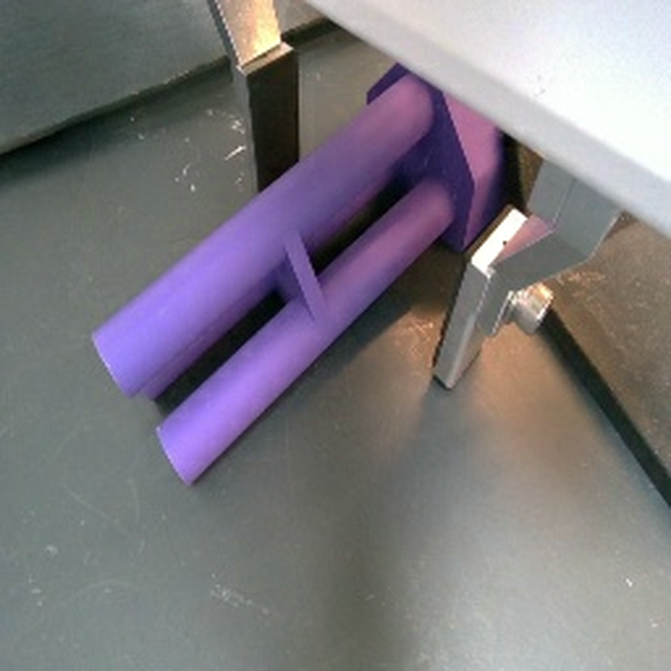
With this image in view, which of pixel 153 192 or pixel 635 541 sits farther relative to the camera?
pixel 153 192

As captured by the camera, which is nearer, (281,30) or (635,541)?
(635,541)

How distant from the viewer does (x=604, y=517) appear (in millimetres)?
111

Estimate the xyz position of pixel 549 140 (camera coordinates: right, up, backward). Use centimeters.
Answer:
(3.4, 2.3, -6.2)

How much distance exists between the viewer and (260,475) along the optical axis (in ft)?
0.400

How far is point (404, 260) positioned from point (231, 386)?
64mm

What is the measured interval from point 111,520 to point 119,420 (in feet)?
0.080

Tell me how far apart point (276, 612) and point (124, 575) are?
0.043m

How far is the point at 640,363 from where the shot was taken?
0.122 meters

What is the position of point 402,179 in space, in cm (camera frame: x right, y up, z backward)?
(2.9, 4.6, -15.9)

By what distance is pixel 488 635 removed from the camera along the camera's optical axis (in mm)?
101

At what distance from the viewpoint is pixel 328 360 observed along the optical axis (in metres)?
0.137

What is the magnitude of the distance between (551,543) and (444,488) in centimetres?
2.9

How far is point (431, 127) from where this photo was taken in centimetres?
13.3

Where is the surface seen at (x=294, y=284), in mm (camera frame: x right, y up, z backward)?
(-10, 12, -123)

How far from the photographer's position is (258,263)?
0.362 feet

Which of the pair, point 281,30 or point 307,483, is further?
point 281,30

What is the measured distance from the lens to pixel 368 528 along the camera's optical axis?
114mm

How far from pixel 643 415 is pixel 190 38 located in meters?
0.214

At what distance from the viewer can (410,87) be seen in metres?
0.125

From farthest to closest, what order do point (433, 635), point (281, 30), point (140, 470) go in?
point (281, 30) → point (140, 470) → point (433, 635)

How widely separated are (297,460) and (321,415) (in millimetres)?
13

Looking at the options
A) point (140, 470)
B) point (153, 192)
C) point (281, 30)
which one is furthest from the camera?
point (281, 30)
